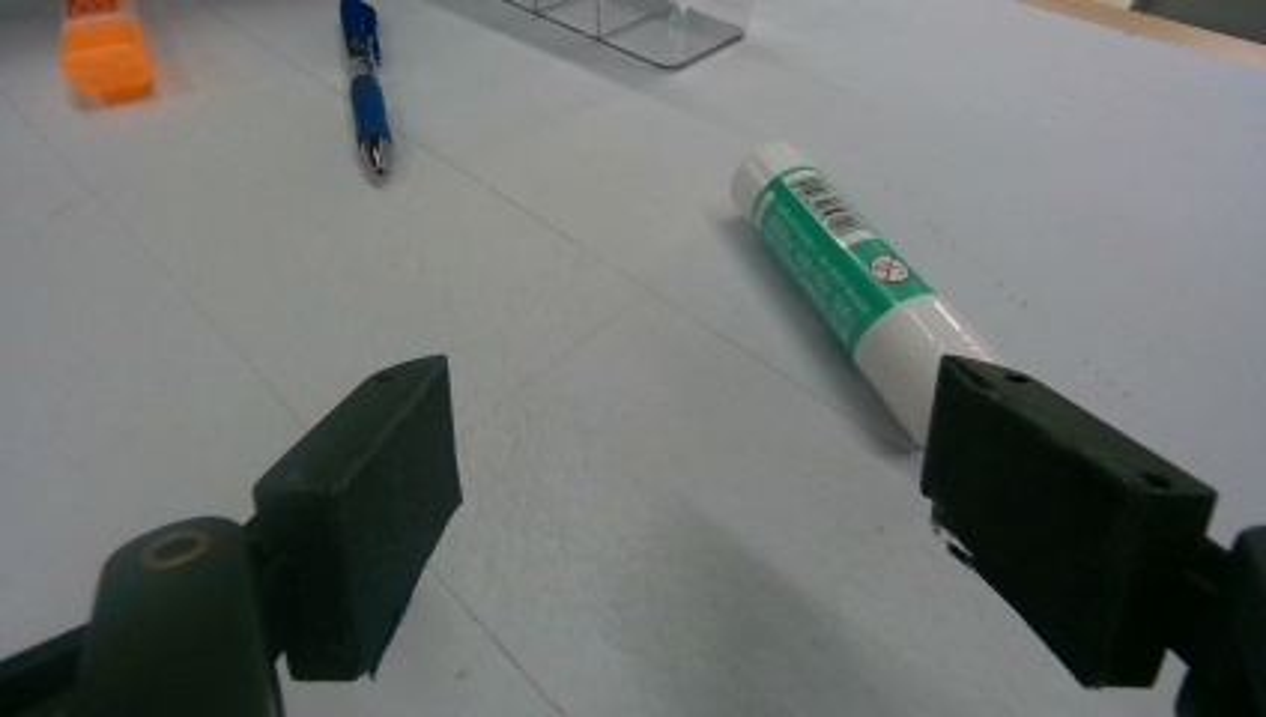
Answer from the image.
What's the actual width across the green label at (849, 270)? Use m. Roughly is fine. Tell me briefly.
The green label at (849, 270) measures 0.02 metres across.
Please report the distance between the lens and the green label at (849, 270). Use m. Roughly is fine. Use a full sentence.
The green label at (849, 270) is at a depth of 0.16 metres.
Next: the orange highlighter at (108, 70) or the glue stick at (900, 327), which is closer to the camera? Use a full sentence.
Of the orange highlighter at (108, 70) and the glue stick at (900, 327), the one in front from the camera's view is the glue stick.
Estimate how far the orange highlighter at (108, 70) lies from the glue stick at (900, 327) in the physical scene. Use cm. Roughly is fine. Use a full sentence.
Measured in 3D, the distance from the glue stick at (900, 327) to the orange highlighter at (108, 70) is 29 centimetres.
